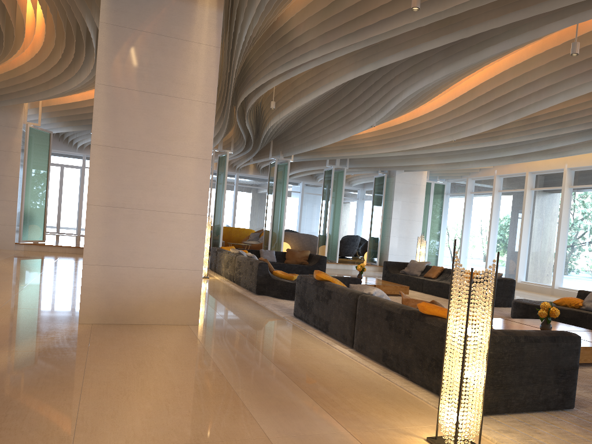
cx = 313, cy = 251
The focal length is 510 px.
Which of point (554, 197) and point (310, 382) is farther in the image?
point (554, 197)

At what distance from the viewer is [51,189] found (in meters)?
20.6

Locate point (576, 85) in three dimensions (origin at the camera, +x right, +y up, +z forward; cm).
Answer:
(377, 239, 735)

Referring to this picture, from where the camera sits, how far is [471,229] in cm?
1779

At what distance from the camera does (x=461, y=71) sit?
24.3 feet

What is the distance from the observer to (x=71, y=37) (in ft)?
28.6

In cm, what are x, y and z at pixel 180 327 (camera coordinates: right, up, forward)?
(-147, -83, 563)

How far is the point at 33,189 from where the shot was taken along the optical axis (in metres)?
14.2

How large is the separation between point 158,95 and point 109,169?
950 millimetres

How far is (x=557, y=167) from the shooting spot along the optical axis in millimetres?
14257

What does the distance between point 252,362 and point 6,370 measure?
6.04 ft

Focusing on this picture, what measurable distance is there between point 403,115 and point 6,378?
34.0 feet

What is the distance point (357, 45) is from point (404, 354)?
13.4ft

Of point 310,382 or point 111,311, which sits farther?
point 111,311

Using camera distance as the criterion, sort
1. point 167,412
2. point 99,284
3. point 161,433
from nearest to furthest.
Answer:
point 161,433, point 167,412, point 99,284

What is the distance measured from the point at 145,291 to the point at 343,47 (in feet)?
12.5

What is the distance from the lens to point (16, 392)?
3226 millimetres

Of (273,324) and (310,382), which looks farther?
(273,324)

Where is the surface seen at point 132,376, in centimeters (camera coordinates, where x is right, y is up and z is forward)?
(-133, -92, 377)

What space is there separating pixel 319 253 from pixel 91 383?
14362 mm

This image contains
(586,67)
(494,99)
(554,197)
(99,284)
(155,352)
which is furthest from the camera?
(554,197)

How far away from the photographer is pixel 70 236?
1961cm

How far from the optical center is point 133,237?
552 cm
